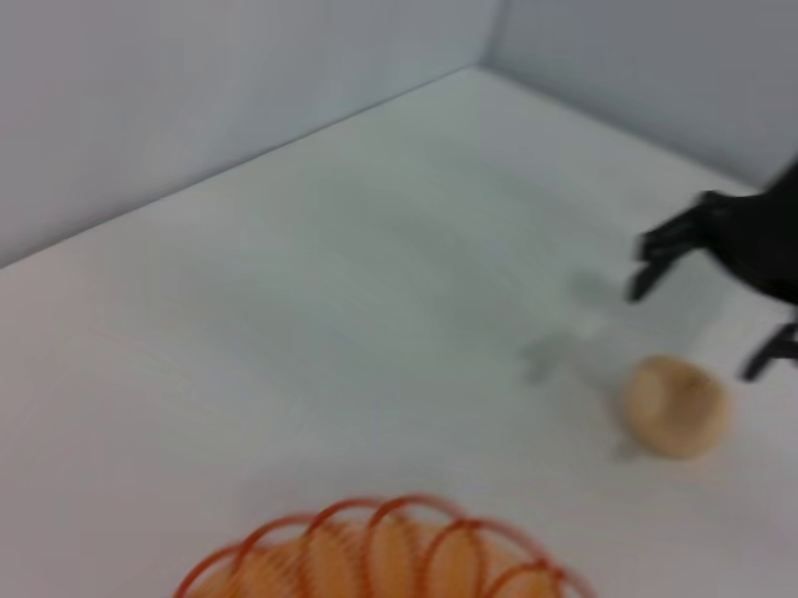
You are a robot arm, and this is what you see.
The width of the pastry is 0.067 meters.
